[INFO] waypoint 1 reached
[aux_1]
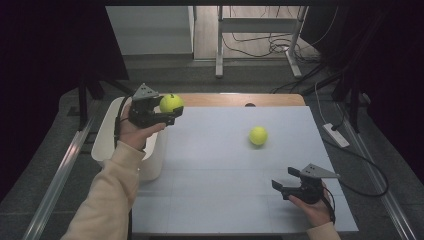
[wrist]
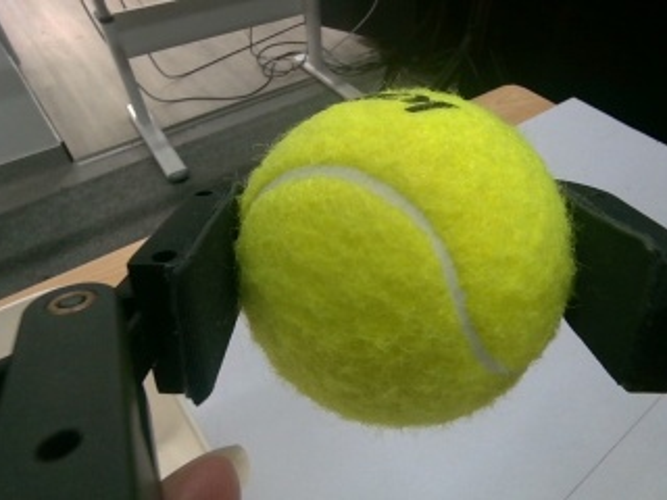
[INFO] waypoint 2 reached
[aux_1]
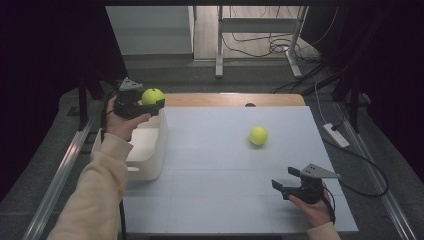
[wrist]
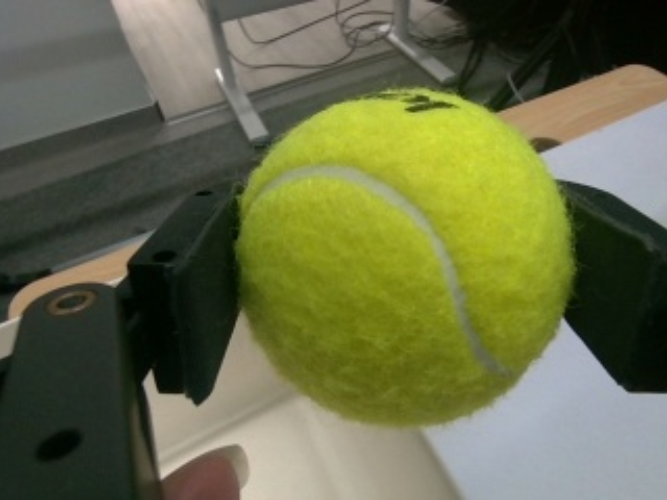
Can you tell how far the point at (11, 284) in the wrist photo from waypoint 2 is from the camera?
It's roughly 1251 millimetres from the lens.
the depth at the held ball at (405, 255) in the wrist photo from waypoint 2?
Maybe 77 millimetres.
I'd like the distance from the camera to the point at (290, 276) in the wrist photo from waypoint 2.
It's about 86 millimetres away.
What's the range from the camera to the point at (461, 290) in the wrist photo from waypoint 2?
It's about 77 millimetres away.
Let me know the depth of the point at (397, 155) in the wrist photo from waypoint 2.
The depth is 80 millimetres.
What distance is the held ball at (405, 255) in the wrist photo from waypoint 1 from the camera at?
It's 76 millimetres away.
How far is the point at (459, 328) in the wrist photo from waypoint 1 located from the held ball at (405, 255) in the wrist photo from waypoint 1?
approx 16 millimetres
